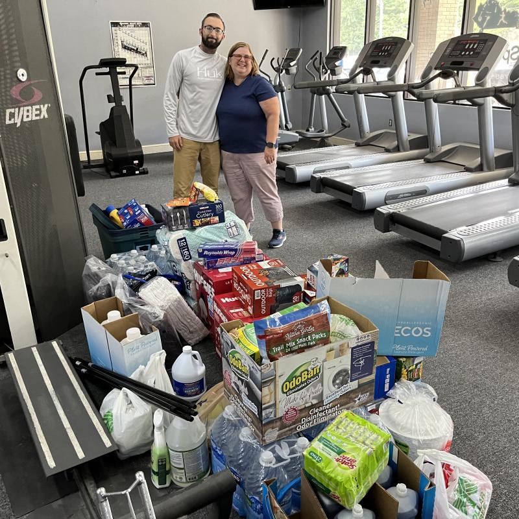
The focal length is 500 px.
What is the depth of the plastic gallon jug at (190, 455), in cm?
176.4
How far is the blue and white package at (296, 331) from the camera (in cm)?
159.5
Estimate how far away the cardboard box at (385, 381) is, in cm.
198.8
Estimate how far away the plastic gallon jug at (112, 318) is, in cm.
238.9
